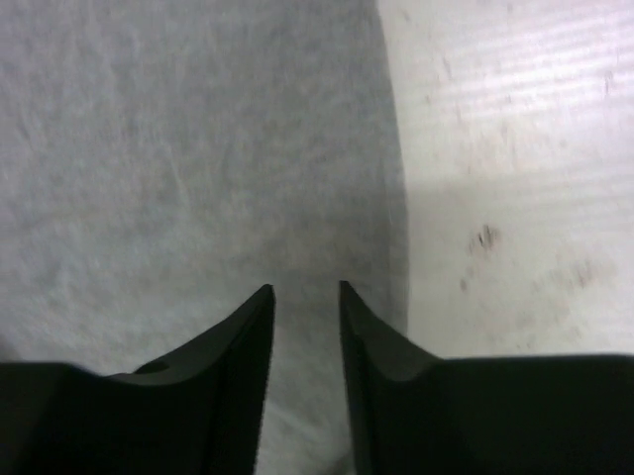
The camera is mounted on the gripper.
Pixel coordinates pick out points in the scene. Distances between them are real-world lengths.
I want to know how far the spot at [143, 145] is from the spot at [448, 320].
About 15.1 centimeters
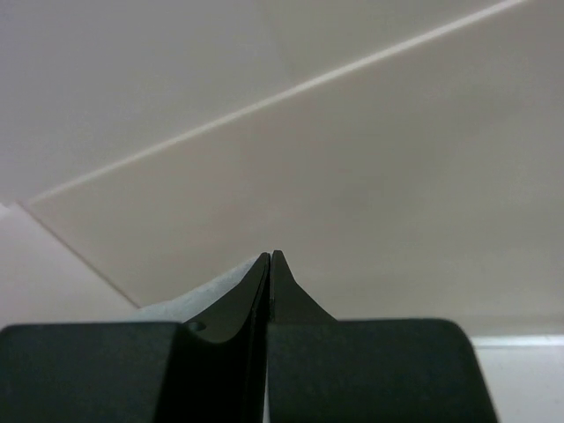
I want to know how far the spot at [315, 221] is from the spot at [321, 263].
About 10.2 centimeters
